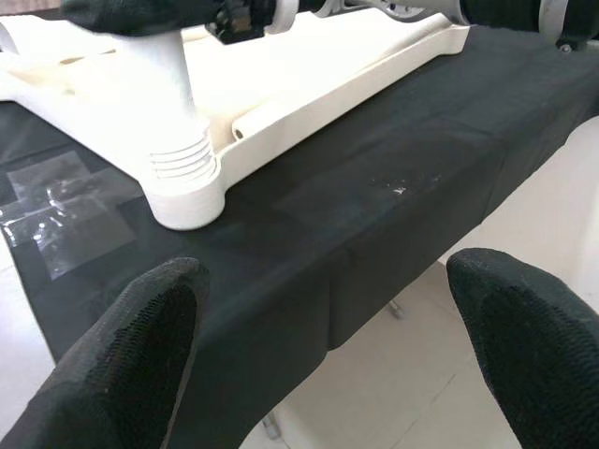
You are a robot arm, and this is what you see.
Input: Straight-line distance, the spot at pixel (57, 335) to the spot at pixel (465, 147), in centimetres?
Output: 34.0 centimetres.
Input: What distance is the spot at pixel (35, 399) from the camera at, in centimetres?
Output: 5.7 centimetres.
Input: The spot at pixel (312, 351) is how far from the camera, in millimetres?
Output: 280 millimetres.
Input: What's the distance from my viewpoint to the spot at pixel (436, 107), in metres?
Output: 0.400 metres.
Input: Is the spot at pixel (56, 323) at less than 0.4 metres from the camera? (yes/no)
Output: Yes.
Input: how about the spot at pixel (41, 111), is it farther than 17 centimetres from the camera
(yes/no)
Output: Yes.
